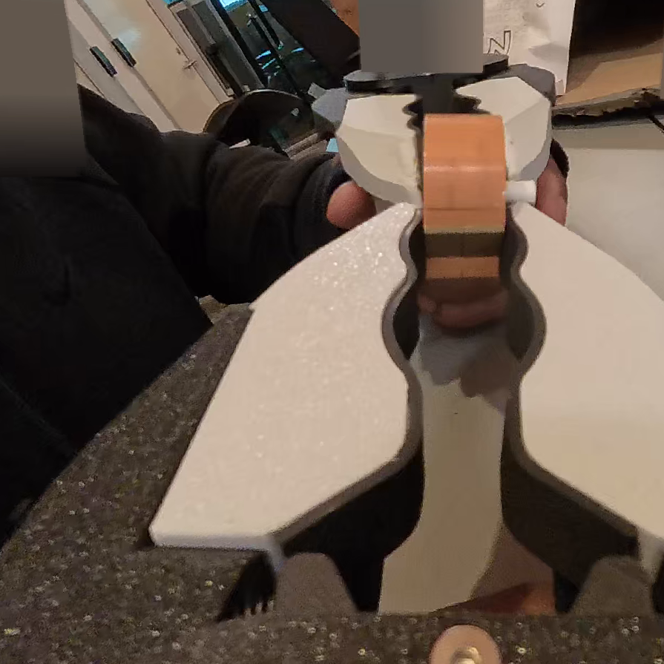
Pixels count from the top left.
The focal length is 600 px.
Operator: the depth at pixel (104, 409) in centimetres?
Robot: 31.4 cm
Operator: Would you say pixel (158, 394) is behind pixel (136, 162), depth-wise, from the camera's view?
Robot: No
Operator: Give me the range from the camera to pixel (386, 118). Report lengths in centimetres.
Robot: 19.0 cm
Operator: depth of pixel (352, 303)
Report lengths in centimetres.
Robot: 9.8 cm
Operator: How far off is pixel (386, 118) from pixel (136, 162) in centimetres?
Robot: 25.7 cm
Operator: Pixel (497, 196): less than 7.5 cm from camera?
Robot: No
